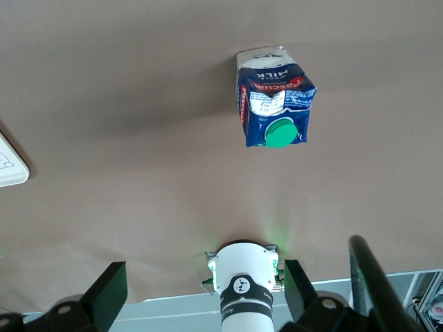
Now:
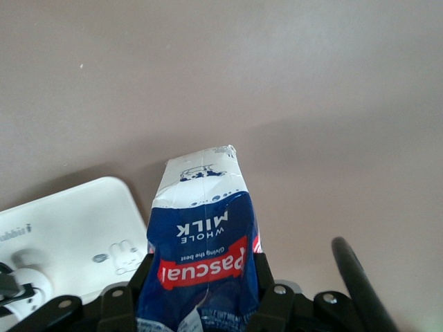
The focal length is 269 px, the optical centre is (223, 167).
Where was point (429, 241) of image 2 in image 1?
[272, 176]
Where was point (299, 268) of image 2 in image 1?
[154, 183]
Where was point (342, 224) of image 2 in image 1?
[191, 152]
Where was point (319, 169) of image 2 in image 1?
[164, 98]
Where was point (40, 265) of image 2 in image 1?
out of view
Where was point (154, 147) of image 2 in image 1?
out of view
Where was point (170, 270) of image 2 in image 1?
moved
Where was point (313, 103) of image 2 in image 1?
[151, 27]
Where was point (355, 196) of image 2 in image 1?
[202, 128]
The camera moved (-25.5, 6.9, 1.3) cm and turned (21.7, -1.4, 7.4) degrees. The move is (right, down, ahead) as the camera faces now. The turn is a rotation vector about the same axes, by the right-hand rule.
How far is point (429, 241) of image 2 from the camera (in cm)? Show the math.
Match in image 1: (272, 176)
Lens distortion: small
Corrected for the turn = (272, 176) rotated by (-21.7, 1.4, -7.4) degrees = (291, 277)
Parallax in x = 291 − 429 = -138 px
Pixels from centre = 291 − 223 = 68 px
Depth = (focal length × move right − pixels from centre × move ahead) ÷ parallax = (269 × (-25.5) − 68 × 1.3) ÷ (-138) = (-6859.5 − 88.4) ÷ (-138) = -6947.9 ÷ (-138) = 50.3 cm
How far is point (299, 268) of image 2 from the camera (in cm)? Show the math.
Match in image 1: (154, 183)
Lens distortion: small
Corrected for the turn = (154, 183) rotated by (-21.7, 1.4, -7.4) degrees = (164, 302)
Parallax in x = 164 − 299 = -135 px
Pixels from centre = 164 − 223 = -59 px
Depth = (focal length × move right − pixels from centre × move ahead) ÷ parallax = (269 × (-25.5) − (-59) × 1.3) ÷ (-135) = (-6859.5 − (-76.7)) ÷ (-135) = -6782.8 ÷ (-135) = 50.2 cm
